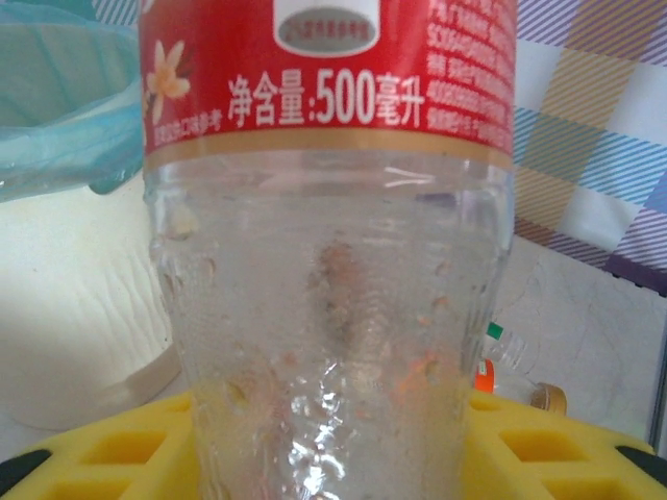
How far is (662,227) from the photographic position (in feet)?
1.864

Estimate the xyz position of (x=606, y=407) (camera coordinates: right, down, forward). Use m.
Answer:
(0.291, 0.164, 0.423)

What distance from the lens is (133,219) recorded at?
0.295 meters

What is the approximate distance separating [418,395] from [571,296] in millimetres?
568

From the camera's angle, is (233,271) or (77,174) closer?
(233,271)

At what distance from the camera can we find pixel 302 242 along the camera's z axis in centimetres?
6.3

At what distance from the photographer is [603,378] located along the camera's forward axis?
448mm

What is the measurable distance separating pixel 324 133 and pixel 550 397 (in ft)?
1.371

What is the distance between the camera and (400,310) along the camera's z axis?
0.065 metres

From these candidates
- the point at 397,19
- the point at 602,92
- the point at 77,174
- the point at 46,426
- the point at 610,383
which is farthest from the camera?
the point at 602,92

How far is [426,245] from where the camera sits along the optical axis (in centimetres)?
6.7

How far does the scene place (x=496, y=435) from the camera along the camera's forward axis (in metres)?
0.066

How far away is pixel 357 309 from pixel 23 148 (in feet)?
0.747

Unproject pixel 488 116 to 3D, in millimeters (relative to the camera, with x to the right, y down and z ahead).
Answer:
(28, -23, 70)

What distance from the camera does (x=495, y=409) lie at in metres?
0.076

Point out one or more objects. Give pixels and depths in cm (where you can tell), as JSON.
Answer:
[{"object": "bin", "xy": [73, 302], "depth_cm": 28.8}, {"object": "clear plastic bottle", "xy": [328, 314]}]

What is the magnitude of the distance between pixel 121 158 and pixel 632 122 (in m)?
0.603

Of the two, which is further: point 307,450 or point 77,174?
point 77,174
